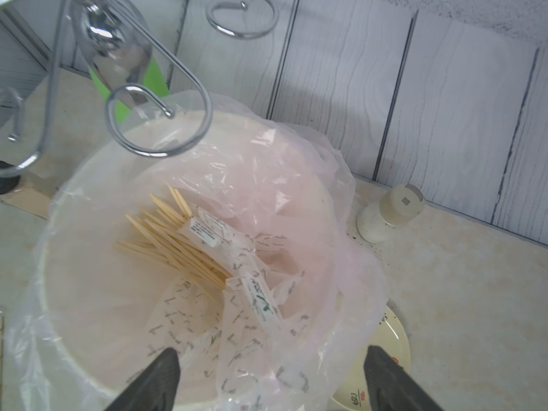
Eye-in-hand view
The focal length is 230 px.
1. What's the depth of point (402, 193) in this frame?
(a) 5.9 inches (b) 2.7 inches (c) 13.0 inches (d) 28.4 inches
(c)
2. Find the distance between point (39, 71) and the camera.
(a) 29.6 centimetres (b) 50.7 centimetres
(b)
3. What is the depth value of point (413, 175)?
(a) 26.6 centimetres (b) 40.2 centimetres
(b)
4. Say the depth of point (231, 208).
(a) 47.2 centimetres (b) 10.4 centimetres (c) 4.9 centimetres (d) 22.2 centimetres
(d)
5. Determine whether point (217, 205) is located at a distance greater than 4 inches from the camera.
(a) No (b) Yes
(b)
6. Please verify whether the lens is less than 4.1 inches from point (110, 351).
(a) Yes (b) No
(b)
